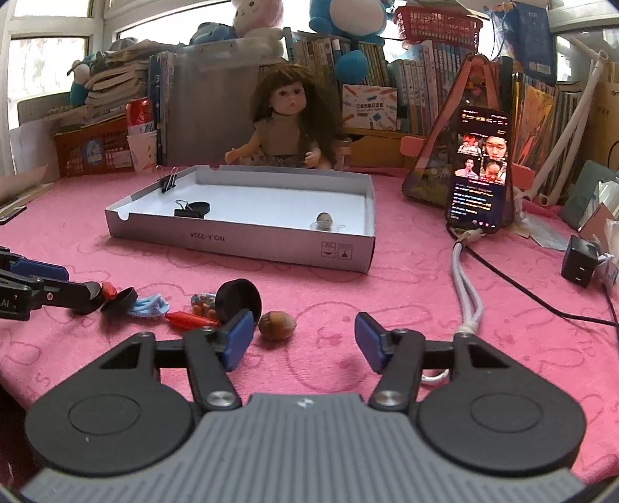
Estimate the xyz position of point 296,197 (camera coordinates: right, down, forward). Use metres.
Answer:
(-0.014, -0.071, 0.416)

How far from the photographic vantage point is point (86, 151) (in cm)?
62.8

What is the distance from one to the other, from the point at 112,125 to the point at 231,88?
13.31 inches

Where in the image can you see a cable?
(462, 289)

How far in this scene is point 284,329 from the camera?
0.563 feet

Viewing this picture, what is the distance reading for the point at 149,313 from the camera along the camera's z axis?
18.0cm

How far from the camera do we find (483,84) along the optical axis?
11.90 inches

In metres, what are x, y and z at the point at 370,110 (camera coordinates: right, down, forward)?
(0.136, -0.289, 0.553)

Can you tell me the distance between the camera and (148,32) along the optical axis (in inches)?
26.56

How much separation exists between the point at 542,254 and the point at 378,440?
1.277 ft

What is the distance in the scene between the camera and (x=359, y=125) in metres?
0.570

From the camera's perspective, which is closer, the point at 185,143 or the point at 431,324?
the point at 431,324

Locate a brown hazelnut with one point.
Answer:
(277, 326)

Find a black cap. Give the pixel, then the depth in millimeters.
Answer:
[238, 300], 177 millimeters

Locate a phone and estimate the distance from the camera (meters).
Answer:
[478, 170], 0.321 meters

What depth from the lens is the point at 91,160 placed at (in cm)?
63.8

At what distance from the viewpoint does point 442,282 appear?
0.239 meters

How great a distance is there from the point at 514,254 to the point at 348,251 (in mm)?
223

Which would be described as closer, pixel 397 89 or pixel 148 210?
pixel 148 210

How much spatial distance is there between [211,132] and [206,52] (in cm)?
20.7

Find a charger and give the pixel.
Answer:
[580,265]

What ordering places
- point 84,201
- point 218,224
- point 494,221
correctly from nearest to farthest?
point 218,224 → point 494,221 → point 84,201
